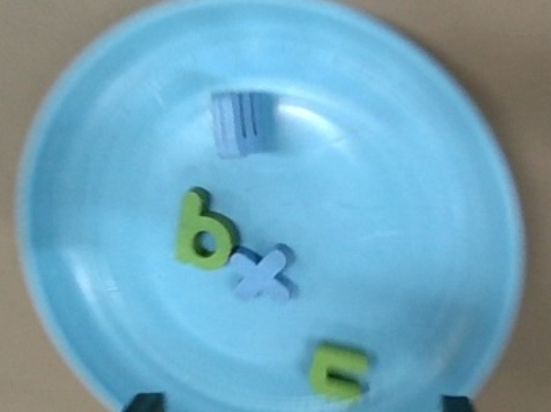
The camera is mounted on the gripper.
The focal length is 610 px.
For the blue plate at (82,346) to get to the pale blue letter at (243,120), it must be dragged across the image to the right.
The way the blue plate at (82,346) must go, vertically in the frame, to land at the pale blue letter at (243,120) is up.
